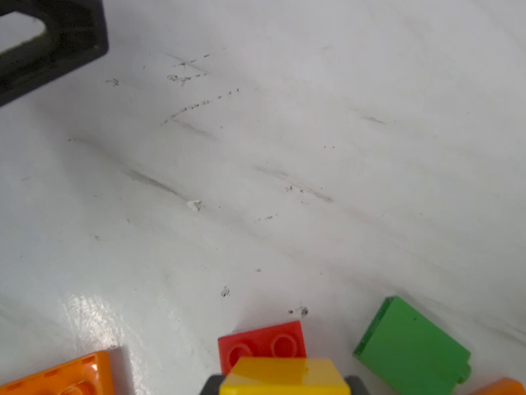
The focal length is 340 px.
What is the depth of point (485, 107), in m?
0.194
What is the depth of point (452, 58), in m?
0.202
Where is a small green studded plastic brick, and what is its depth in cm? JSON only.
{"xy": [403, 349], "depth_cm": 14.5}
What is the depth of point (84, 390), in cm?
14.4
